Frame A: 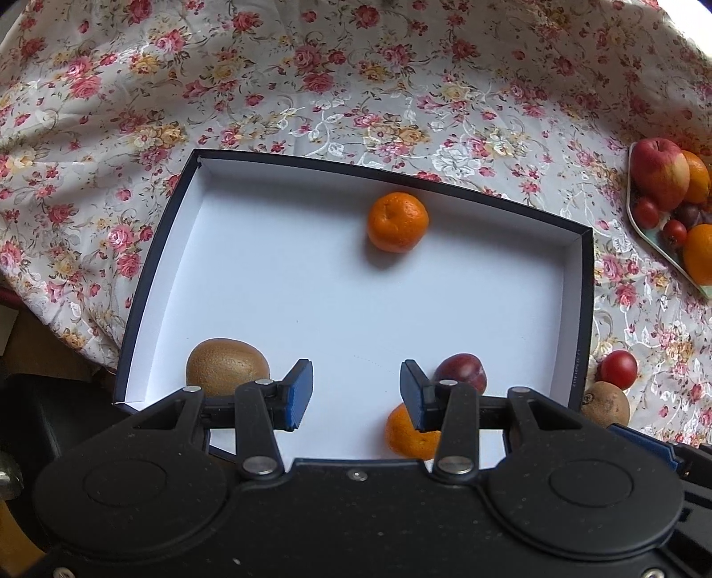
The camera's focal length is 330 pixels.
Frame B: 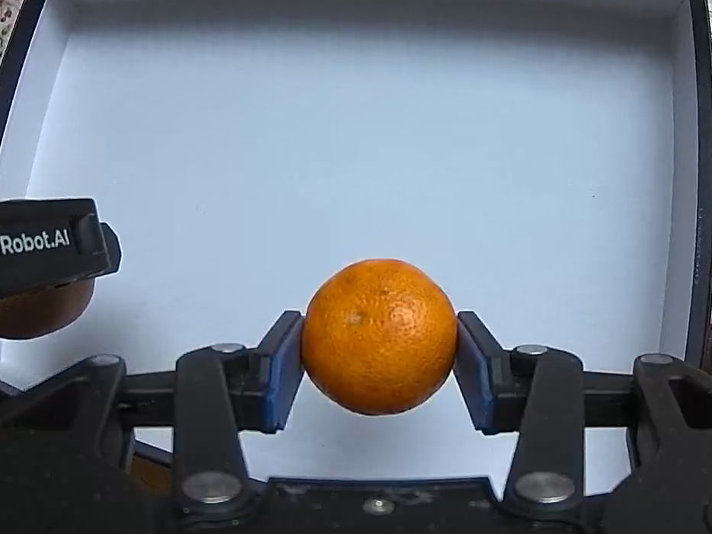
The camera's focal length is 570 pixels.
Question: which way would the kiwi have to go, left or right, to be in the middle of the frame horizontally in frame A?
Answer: right

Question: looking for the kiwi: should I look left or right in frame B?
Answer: left

